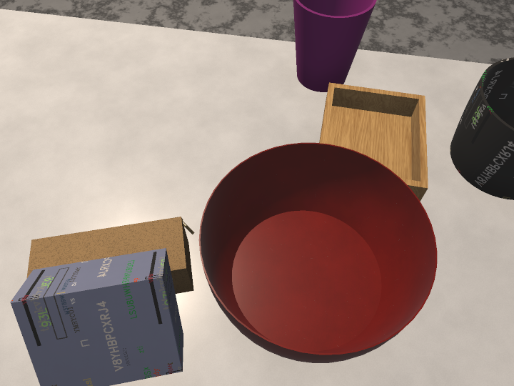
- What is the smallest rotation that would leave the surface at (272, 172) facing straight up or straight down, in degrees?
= 81
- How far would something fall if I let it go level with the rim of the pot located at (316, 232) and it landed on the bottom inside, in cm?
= 7.8
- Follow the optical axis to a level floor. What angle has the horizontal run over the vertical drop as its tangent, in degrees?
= 34
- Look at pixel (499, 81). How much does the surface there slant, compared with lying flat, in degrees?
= 88
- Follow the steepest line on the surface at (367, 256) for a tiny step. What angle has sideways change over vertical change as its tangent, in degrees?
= 90
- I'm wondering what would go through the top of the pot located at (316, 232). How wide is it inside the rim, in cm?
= 17.2
